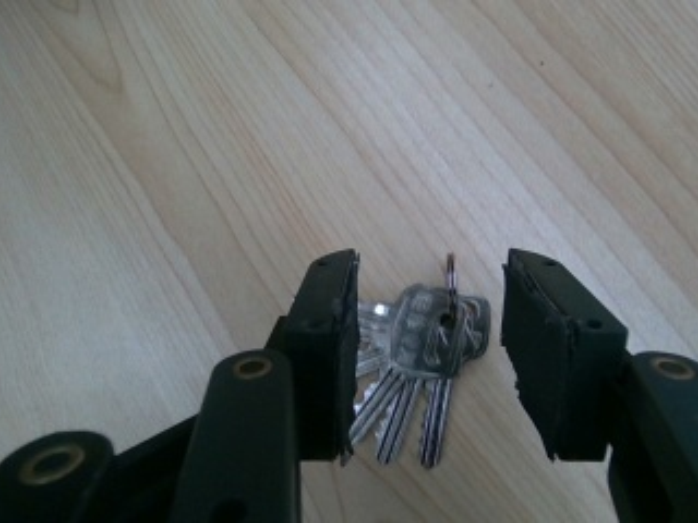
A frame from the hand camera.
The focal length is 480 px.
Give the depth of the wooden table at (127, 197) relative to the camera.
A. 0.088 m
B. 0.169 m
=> B
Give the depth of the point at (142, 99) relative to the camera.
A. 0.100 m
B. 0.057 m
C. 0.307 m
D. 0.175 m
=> D
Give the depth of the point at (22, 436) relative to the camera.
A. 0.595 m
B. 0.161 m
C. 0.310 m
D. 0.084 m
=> B
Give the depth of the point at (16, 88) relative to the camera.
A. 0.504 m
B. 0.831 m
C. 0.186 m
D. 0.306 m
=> C
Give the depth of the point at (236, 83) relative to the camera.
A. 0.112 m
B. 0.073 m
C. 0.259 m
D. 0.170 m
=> D
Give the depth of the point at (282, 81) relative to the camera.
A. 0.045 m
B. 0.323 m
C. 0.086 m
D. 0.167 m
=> D
